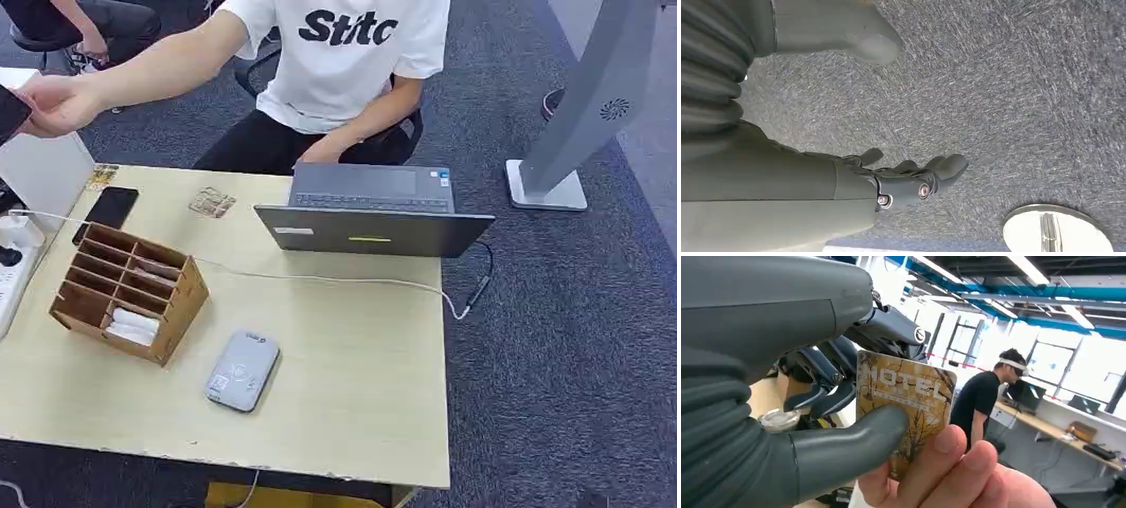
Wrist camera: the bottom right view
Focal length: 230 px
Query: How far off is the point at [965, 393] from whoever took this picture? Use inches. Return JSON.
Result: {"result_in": 69.7}
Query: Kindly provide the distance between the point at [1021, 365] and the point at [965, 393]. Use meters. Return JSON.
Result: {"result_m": 0.453}
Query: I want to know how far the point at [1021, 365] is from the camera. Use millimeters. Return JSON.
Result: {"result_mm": 1684}
